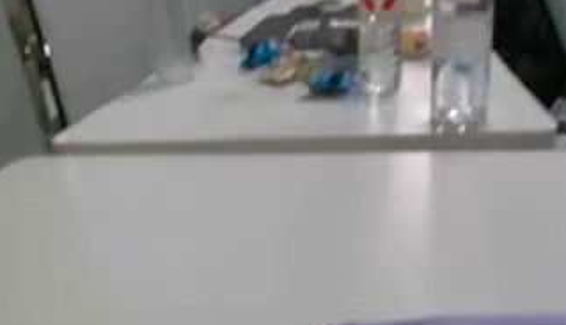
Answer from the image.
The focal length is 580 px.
Input: How far from the camera would you say the surface at [366, 251] is?
Output: 42.0 centimetres
Input: Between the surface at [220, 57] and the surface at [98, 302], what's closest to the camera?
Output: the surface at [98, 302]
Input: Where along the depth axis is the surface at [563, 70], counting from the camera?
Output: 219.1 centimetres
Input: Judging from the image, how far is the surface at [366, 251] from the surface at [288, 269]?
Output: 5.9 centimetres
Input: Estimate the camera's range to the surface at [453, 245].
Output: 41.3 centimetres
Input: Quick one: depth of the surface at [288, 269]?
Output: 40.8 centimetres
Input: Work out how far the surface at [417, 265] is from the camera's viewpoint.
Output: 39.4 centimetres
